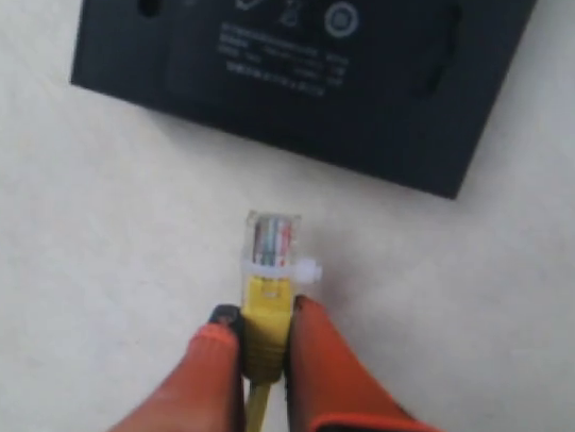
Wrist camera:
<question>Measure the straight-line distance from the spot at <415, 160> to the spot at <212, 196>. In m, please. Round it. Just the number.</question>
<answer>0.05</answer>
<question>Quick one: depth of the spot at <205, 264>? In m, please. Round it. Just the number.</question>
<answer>0.14</answer>
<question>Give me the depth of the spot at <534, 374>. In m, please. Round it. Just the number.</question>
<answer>0.14</answer>
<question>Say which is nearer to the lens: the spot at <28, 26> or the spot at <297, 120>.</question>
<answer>spot at <297, 120></answer>
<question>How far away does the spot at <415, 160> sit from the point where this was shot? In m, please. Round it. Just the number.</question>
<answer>0.10</answer>
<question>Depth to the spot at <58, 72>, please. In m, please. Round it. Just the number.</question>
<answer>0.13</answer>
